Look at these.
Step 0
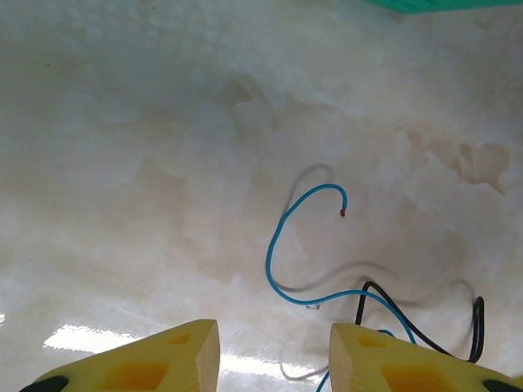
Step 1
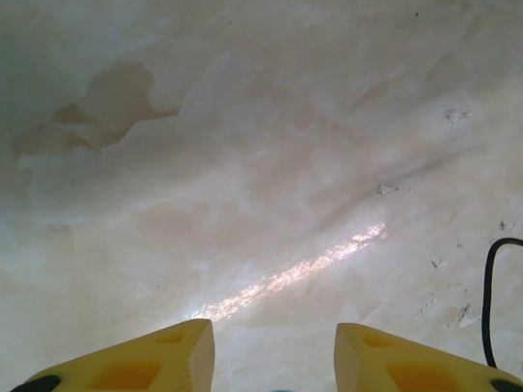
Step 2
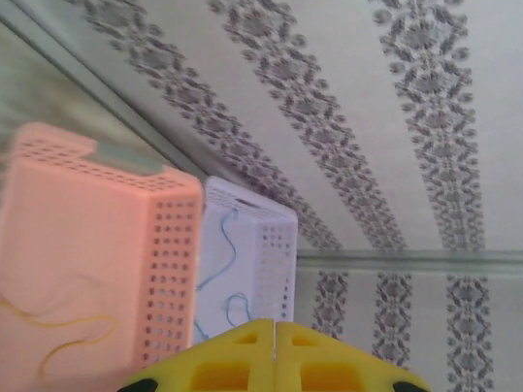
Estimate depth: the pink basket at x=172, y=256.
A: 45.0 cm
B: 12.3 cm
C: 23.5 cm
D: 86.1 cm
A: 45.0 cm
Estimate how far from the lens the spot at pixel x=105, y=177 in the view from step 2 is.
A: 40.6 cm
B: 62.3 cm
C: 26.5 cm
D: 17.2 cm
A: 40.6 cm
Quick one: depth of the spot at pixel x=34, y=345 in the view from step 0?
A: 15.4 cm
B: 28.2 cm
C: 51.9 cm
A: 15.4 cm
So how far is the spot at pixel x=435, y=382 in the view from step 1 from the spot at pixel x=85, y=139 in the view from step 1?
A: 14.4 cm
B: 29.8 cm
A: 14.4 cm
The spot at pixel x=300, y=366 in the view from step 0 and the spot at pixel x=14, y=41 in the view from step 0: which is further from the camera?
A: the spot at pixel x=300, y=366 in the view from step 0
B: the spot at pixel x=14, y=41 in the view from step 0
A: the spot at pixel x=300, y=366 in the view from step 0
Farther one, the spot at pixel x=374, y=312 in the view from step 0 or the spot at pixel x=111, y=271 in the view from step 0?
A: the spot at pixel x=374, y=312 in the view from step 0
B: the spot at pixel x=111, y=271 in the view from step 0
A: the spot at pixel x=374, y=312 in the view from step 0
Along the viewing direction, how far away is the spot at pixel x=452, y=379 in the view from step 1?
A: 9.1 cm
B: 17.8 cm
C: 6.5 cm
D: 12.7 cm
C: 6.5 cm
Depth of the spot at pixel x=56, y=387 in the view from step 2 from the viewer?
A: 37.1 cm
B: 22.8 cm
A: 37.1 cm
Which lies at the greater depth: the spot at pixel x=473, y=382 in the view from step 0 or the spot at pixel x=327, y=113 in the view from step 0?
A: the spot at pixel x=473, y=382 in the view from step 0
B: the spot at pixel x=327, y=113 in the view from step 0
B: the spot at pixel x=327, y=113 in the view from step 0
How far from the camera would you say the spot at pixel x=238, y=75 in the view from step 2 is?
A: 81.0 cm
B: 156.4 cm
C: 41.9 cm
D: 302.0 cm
C: 41.9 cm
